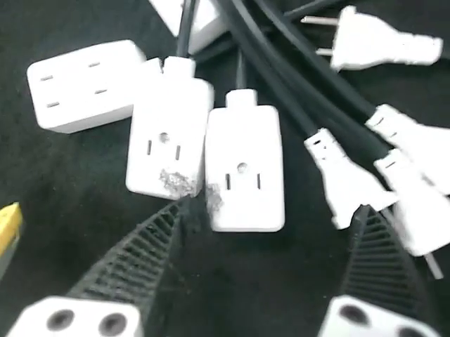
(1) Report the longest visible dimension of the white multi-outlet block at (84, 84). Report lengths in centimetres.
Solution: around 5 centimetres
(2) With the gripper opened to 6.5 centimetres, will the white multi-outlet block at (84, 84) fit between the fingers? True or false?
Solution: true
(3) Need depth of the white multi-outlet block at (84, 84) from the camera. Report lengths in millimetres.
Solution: around 132 millimetres
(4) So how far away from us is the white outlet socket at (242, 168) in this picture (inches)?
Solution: around 5 inches
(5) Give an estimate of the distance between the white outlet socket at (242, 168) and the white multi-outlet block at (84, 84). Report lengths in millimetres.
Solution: around 74 millimetres
